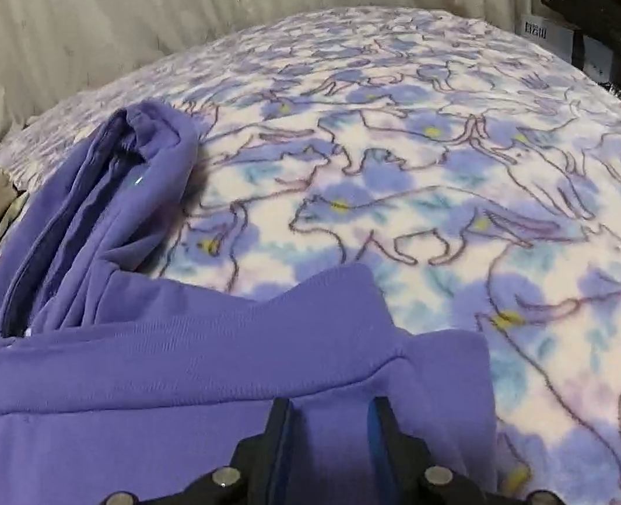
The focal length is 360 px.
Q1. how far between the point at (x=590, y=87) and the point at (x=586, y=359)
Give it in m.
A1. 0.43 m

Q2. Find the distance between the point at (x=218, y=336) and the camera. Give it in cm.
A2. 15 cm

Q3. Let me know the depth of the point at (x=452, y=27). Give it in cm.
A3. 57 cm

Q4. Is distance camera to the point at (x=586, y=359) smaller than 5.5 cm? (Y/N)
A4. N

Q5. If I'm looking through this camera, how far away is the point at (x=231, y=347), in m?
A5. 0.14 m

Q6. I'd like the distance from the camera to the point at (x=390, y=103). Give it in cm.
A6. 33 cm

